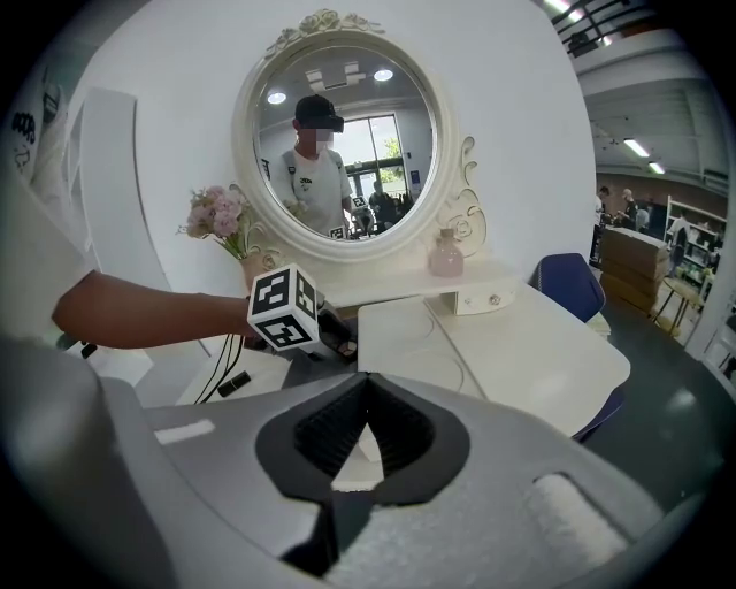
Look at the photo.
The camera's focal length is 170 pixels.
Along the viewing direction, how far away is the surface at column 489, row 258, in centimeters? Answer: 42.6
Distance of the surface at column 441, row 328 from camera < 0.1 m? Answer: no
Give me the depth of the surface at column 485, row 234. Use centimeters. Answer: 39.9
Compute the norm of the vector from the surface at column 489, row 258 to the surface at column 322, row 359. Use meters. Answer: 0.491
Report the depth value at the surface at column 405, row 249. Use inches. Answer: 17.0
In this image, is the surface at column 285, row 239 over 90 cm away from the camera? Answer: no
